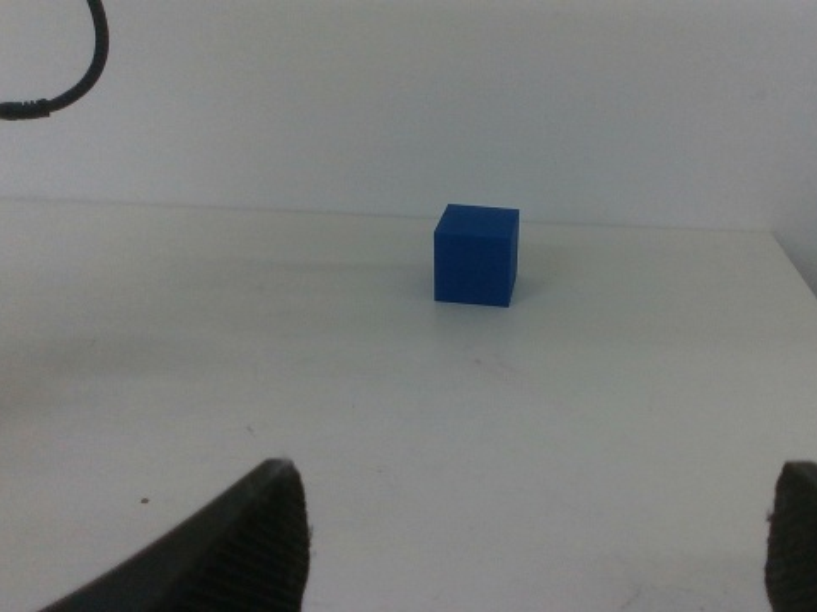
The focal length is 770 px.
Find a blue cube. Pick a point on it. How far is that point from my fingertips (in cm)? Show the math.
Where the fingertips would meet: at (545, 509), depth ≈ 11.9 cm
Blue cube: at (477, 254), depth ≈ 48.9 cm
Forward = object depth − fingertip depth = 48.9 − 11.9 = 37.0 cm
Right of the fingertips ≈ -2.3 cm
Down from the fingertips ≈ -6.4 cm
Total distance = √(forward² + right² + down²) = √(37.0² + (-2.3)² + (-6.4)²) = 37.6 cm
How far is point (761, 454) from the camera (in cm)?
38.6
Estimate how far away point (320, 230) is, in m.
0.604
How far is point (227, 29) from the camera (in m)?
0.577
